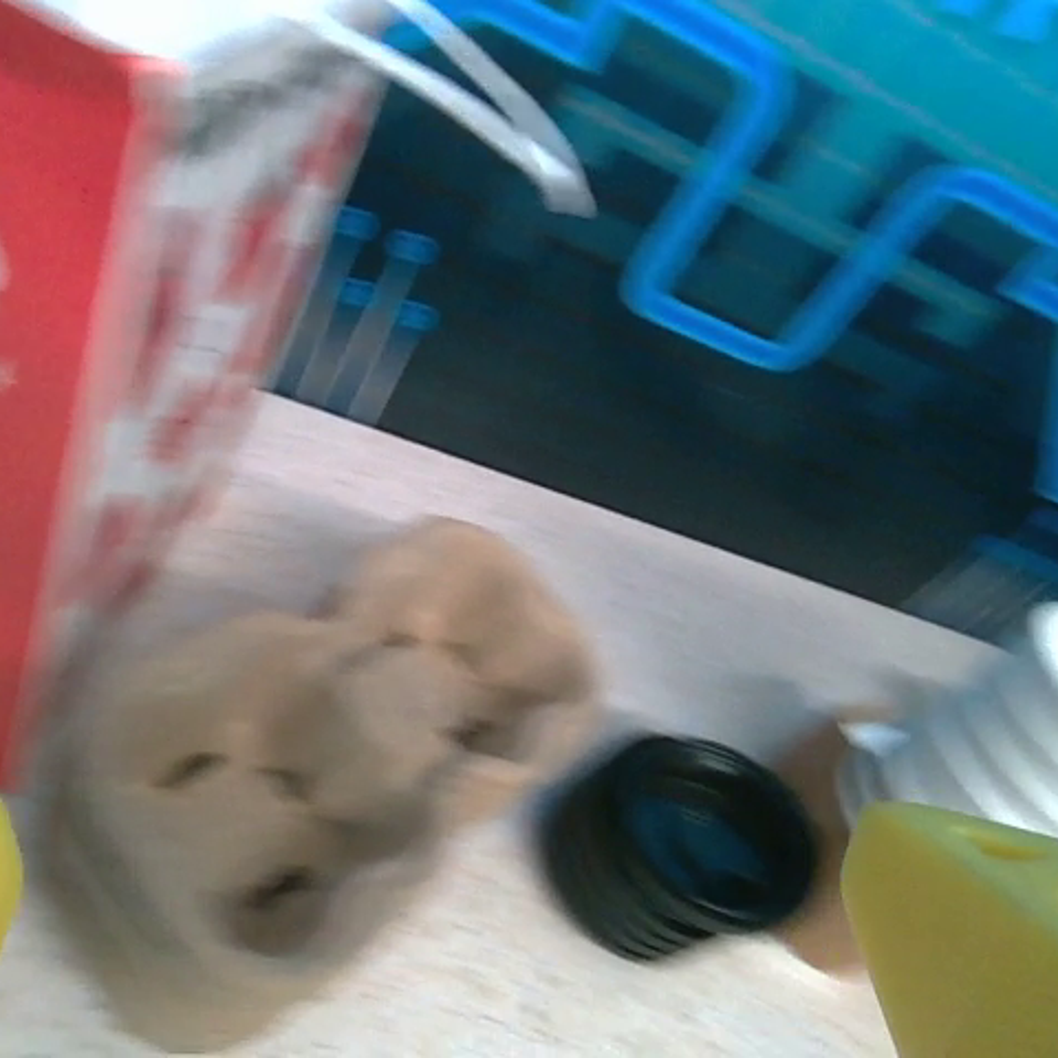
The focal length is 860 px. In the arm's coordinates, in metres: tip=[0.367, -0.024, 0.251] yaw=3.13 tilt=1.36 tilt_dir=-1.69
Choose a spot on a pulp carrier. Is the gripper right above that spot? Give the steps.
Pulp carrier: pixel (307, 770)
Where the gripper would land: below the image
Offset right in the image ≈ 0.034 m
Offset up in the image ≈ 0.118 m
Image right, in the arm's axes = (cos(yaw), sin(yaw)) = (cos(3.13), sin(3.13)) = (-1.000, 0.012)
Image up, in the arm's axes = (-sin(yaw), cos(yaw)) = (-0.012, -1.000)
Move = offset right · image right + offset up · image up = 0.034 · (-1.000, 0.012) + 0.118 · (-0.012, -1.000) = (-0.035, -0.118) m
Target = tip + move = (0.367, -0.024) + (-0.035, -0.118) = (0.332, -0.142) m
Distance to move = √((-0.035)² + (-0.118)²) = 0.123 m
Lined up (within 0.02 m)? 0.123 ≥ 0.02, so no
